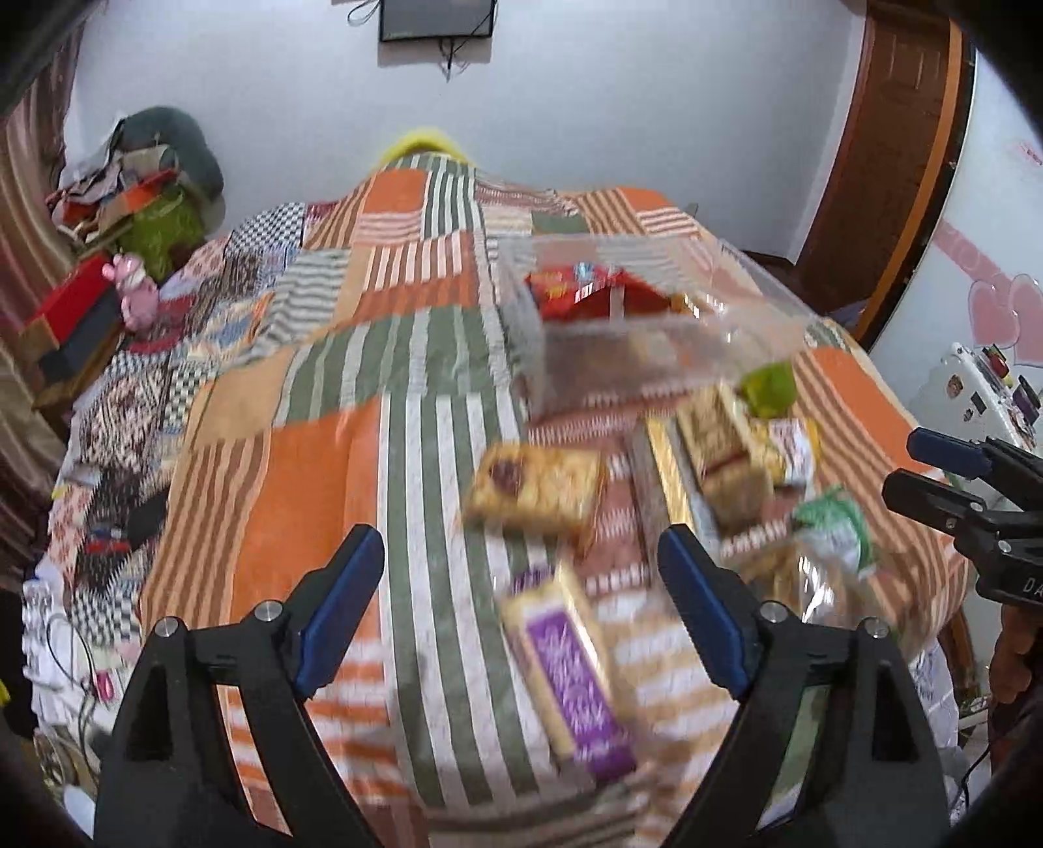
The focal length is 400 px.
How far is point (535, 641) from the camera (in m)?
0.176
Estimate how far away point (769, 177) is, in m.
1.535
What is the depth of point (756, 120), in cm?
127.7
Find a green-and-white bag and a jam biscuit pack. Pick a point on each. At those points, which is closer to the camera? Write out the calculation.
Green-and-white bag: at (834, 528), depth: about 18.6 cm
Jam biscuit pack: at (534, 490), depth: about 22.3 cm
Depths: 18.6 < 22.3
Closer: green-and-white bag
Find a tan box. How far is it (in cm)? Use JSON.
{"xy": [717, 450], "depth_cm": 20.4}
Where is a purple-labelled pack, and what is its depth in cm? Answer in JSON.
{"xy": [574, 671], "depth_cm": 16.2}
